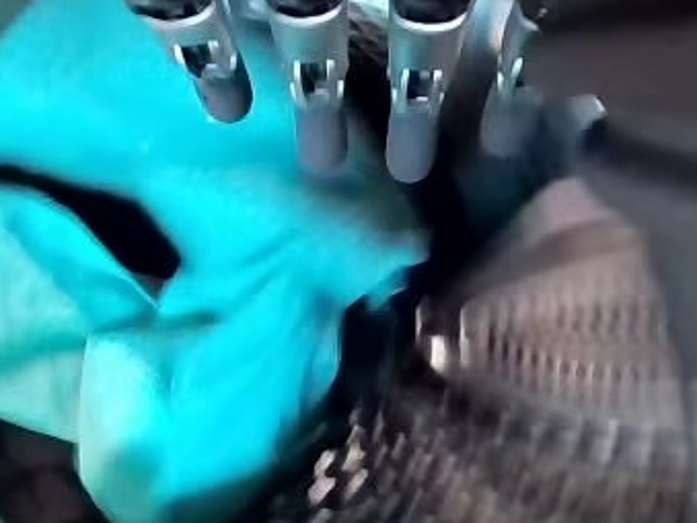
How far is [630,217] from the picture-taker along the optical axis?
0.221 feet

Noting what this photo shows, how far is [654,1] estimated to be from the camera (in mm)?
54

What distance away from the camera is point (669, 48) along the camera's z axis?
0.06 m

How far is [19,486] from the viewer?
136 mm

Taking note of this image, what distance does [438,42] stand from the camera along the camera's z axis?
12.7 cm

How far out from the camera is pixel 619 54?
59 mm

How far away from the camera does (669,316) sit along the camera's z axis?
0.231ft
